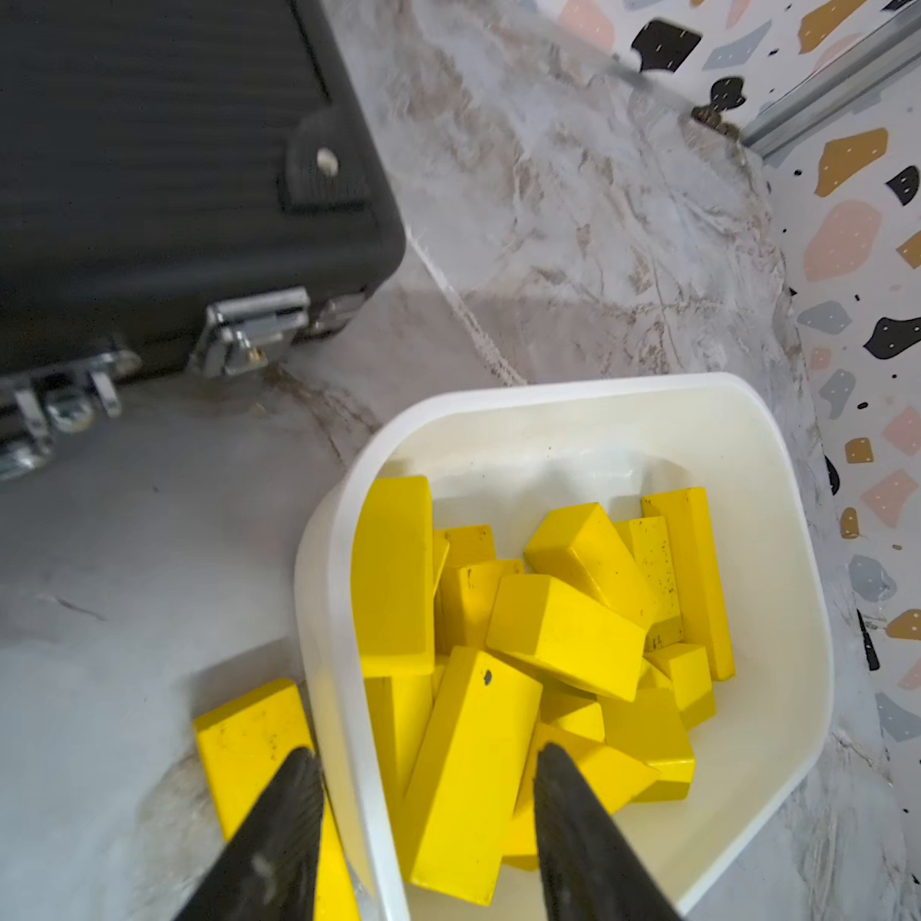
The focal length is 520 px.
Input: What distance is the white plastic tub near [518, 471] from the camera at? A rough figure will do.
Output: 9 inches
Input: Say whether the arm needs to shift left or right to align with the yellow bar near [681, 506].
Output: right
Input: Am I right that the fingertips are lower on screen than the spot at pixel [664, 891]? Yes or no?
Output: no
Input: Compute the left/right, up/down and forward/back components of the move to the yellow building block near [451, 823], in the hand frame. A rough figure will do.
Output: right by 0 inches / down by 2 inches / forward by 1 inch
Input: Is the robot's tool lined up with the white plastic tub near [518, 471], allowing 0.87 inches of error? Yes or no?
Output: no
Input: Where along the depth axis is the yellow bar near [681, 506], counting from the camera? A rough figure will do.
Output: 10 inches
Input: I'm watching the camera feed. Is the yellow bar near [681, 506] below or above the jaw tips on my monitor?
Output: above
